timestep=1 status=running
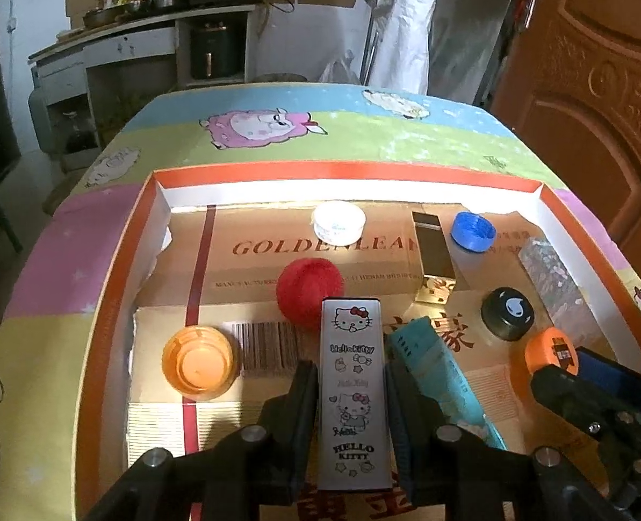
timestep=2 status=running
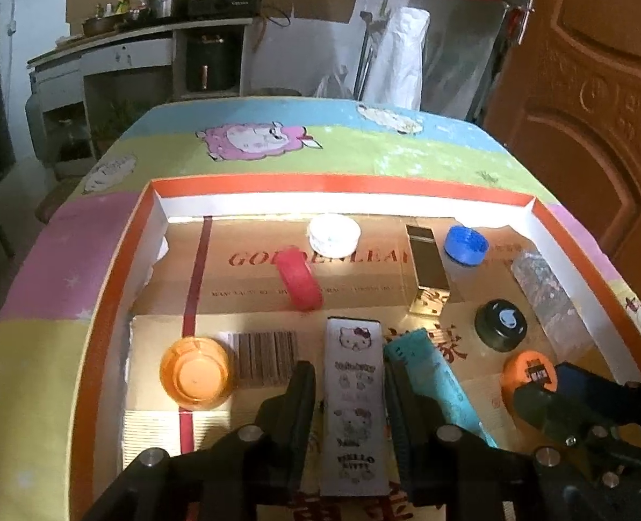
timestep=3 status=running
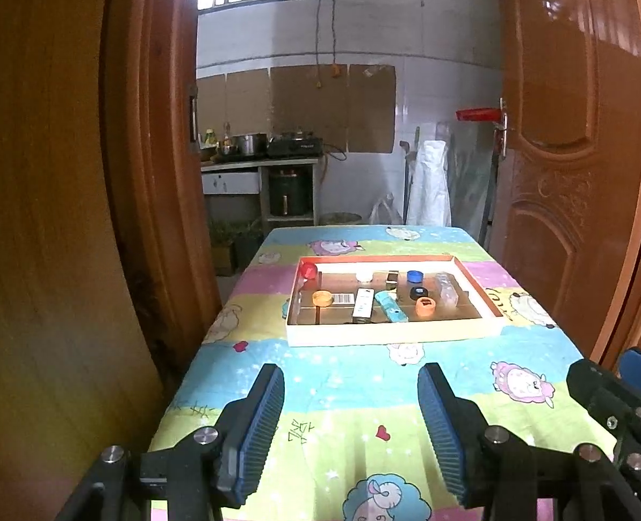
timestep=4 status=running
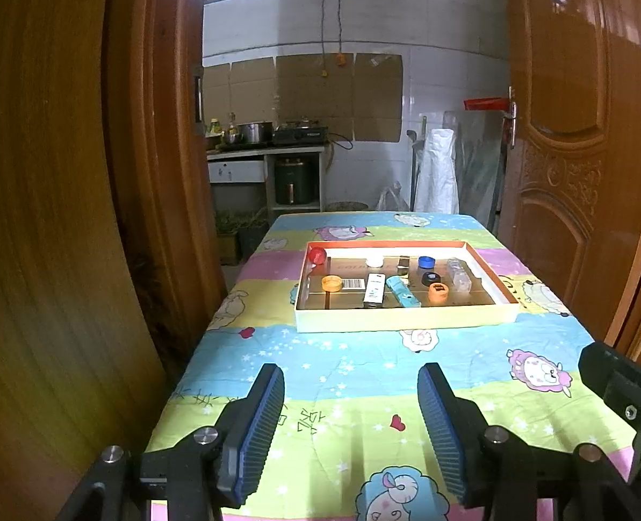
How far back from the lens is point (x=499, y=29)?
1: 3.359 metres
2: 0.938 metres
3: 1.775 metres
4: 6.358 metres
3
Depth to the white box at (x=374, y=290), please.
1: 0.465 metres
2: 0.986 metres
1
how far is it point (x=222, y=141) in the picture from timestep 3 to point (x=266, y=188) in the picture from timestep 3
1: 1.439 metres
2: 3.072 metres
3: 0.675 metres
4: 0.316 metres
3
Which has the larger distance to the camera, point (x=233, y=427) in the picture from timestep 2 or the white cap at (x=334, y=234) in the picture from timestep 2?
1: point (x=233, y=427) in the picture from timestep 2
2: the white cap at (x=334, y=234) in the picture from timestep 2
2
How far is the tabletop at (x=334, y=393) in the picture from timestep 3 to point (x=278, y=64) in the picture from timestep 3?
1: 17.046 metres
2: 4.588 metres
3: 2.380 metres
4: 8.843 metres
3
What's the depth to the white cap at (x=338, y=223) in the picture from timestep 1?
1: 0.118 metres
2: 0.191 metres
2
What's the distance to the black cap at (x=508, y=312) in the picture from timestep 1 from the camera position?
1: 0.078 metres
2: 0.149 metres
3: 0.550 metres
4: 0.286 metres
2
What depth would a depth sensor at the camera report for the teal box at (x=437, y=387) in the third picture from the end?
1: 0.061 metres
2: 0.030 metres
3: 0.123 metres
3
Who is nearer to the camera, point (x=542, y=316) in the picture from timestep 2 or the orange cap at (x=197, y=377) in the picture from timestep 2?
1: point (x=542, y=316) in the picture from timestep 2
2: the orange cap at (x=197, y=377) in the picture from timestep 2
2
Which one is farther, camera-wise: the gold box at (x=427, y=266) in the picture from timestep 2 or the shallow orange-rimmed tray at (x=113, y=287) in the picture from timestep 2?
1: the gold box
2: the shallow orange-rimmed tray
1
